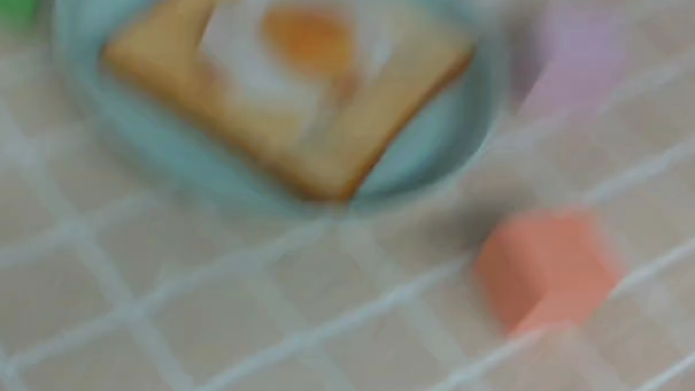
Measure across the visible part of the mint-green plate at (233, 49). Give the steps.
Actual size: about 19.0 cm
Endpoints: (54, 11), (501, 106)
Size in the image = sqrt((501 - 54)^2 + (106 - 11)^2) = 457 px
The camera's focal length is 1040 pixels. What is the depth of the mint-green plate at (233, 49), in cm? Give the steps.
Distance = focal length * actual size / size in the image = 1040 * 19.0 / 457 = 43.2 cm
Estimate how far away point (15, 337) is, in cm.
36.4
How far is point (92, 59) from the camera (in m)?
0.415
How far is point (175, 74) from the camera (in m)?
0.396
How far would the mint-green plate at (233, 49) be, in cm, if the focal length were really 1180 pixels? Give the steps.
Distance = focal length * actual size / size in the image = 1180 * 19.0 / 457 = 49.1 cm
